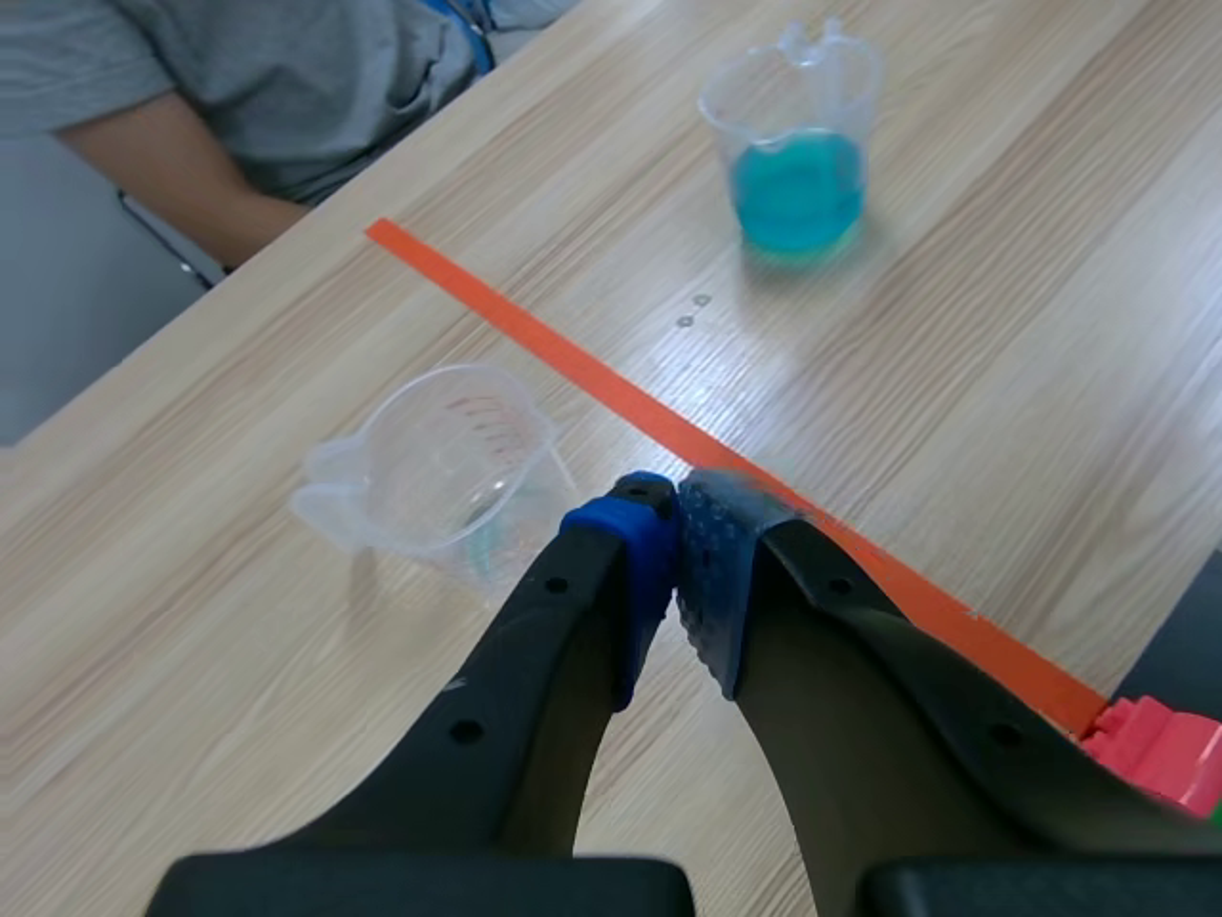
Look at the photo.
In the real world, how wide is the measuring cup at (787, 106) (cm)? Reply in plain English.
Something like 8.0 centimeters.
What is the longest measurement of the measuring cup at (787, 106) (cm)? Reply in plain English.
My estimate is 11.4 centimeters.
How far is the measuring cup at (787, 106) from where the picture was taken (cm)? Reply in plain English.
About 44.3 centimeters.
